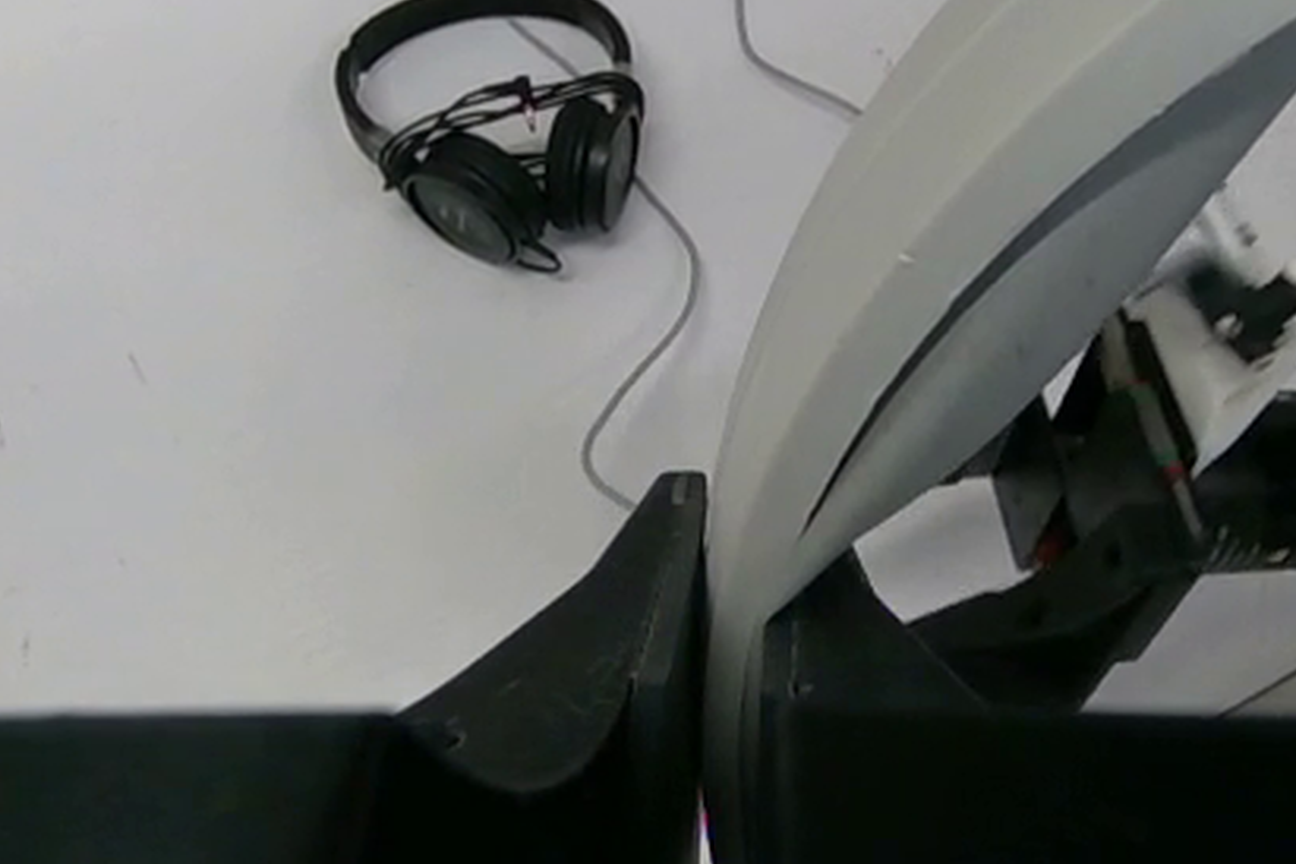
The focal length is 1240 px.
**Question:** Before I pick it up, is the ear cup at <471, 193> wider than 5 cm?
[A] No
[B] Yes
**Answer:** B

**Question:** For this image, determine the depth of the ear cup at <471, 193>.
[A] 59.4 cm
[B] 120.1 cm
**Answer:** A

